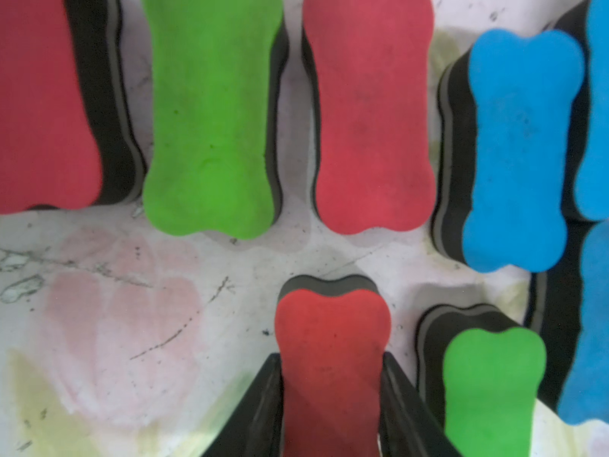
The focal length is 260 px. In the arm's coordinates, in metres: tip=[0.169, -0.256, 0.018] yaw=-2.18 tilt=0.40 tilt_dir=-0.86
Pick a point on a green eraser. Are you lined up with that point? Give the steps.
Green eraser: at (491, 387)
Going straight down, the gripper lands at: (330, 367)
Gap right in the picture ≈ 0.057 m
Gap up in the picture ≈ -0.004 m
Picture right, in the arm's axes = (cos(yaw), sin(yaw)) = (cos(-2.18), sin(-2.18)) = (-0.572, -0.820)
Picture up, in the arm's axes = (-sin(yaw), cos(yaw)) = (0.820, -0.572)
Move = gap right × picture right + gap up × picture up = 0.057 × (-0.572, -0.820) + (-0.004) × (0.820, -0.572) = (-0.036, -0.044) m
New position = tip + move = (0.169, -0.256) + (-0.036, -0.044) = (0.133, -0.300) m
Distance to move = √((-0.036)² + (-0.044)²) = 0.057 m
Lined up (within 0.02 m)? 0.057 ≥ 0.02, so no
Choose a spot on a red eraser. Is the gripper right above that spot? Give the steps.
Red eraser: at (331, 337)
Going straight down, the gripper lands at: (330, 367)
Gap right in the picture ≈ -0.001 m
Gap up in the picture ≈ 0.017 m
Picture right, in the arm's axes = (cos(yaw), sin(yaw)) = (cos(-2.18), sin(-2.18)) = (-0.572, -0.820)
Picture up, in the arm's axes = (-sin(yaw), cos(yaw)) = (0.820, -0.572)
Move = gap right × picture right + gap up × picture up = -0.001 × (-0.572, -0.820) + 0.017 × (0.820, -0.572) = (0.015, -0.009) m
New position = tip + move = (0.169, -0.256) + (0.015, -0.009) = (0.184, -0.265) m
Distance to move = √(0.015² + (-0.009)²) = 0.017 m
Lined up (within 0.02 m)? 0.017 < 0.02, so yes
